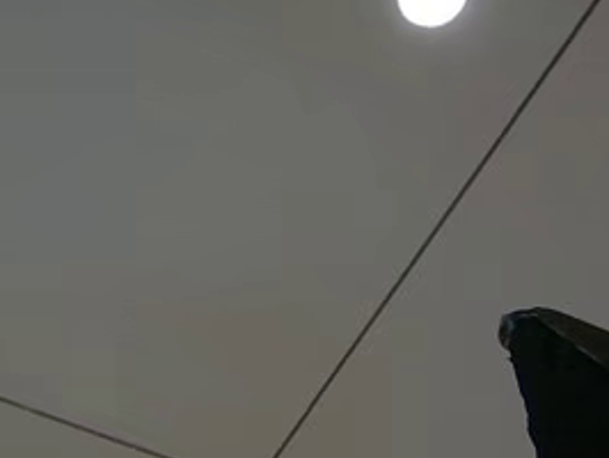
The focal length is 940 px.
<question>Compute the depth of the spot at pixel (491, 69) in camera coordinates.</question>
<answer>64.5 cm</answer>
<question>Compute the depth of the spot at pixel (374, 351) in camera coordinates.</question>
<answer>76.4 cm</answer>
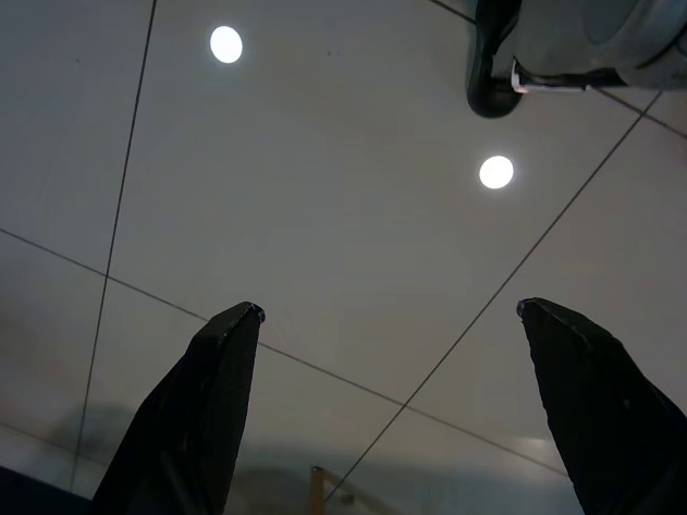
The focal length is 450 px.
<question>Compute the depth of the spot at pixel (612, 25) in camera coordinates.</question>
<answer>22.2 cm</answer>
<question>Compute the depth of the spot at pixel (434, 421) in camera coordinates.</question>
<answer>84.6 cm</answer>
